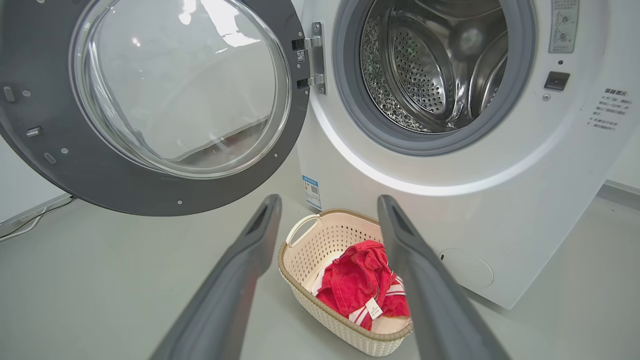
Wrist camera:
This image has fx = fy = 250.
Which of the two, the basket at (305, 295) or point (252, 41), is further from the camera? Answer: basket at (305, 295)
Along the viewing direction, how far away is point (173, 103), in inches? Leave out the unit. Answer: 12.9
How far off is the basket at (305, 295) from point (547, 130), in inches? Leave out the unit. Answer: 17.5
Estimate the camera's range to point (547, 130). Measure in inches. Leave out the unit. Answer: 12.6
